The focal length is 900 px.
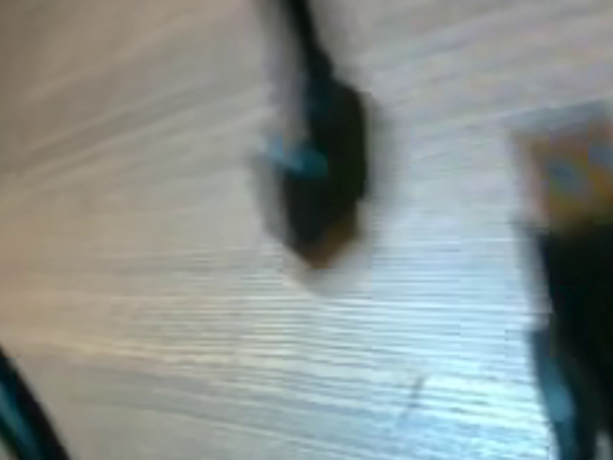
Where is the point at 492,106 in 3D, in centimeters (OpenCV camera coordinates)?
(6.4, -4.2, 33.3)

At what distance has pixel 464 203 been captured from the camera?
12.73 inches

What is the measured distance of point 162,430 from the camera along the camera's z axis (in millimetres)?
391

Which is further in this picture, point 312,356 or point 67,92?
point 67,92

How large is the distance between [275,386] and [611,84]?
159 mm

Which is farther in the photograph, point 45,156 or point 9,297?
point 45,156

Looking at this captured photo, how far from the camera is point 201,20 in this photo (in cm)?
50.4

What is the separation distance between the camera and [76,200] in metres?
0.533

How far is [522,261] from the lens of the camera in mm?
297

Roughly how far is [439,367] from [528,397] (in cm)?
3.5

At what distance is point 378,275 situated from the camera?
338mm

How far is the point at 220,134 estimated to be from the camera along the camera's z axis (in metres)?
0.448

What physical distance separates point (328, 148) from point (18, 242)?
19.93 inches

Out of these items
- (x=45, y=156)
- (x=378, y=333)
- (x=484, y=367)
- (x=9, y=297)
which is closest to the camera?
(x=484, y=367)

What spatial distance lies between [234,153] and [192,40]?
10.1 centimetres

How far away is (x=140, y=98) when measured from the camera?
52.2cm

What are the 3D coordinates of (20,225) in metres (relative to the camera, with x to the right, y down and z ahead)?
(-0.188, -0.003, 0.577)

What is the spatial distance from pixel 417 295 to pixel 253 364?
0.268 feet

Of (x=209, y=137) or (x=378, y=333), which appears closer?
(x=378, y=333)

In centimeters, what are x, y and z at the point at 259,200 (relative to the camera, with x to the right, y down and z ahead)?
(-2.2, -1.2, 40.5)

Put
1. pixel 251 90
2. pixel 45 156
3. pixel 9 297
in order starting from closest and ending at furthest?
1. pixel 251 90
2. pixel 9 297
3. pixel 45 156

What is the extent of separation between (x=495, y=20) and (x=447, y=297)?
0.351 ft

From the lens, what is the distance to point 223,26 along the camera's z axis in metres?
0.487
